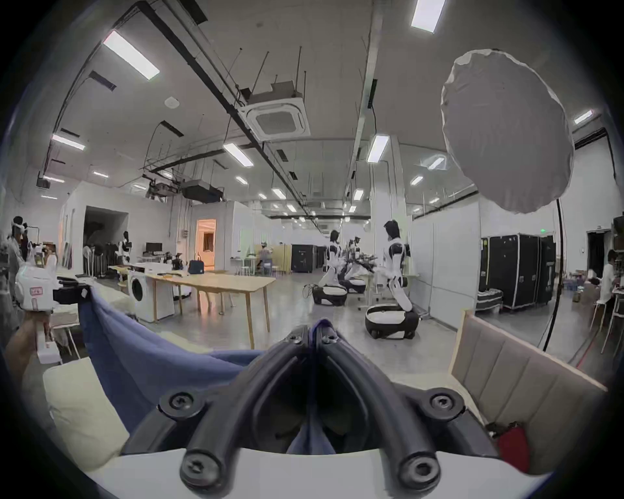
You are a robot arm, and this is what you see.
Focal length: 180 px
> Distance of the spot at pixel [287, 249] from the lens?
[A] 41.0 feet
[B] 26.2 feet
B
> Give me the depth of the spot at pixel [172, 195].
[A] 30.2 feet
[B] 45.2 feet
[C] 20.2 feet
C
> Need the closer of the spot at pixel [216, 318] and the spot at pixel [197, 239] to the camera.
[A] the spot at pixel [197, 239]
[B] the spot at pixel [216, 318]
B
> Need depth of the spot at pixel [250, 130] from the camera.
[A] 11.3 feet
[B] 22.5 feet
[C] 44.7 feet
A
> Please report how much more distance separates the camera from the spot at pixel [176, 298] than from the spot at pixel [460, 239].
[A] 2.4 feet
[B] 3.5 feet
B
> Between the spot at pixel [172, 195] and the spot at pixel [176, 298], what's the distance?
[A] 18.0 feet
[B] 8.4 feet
A
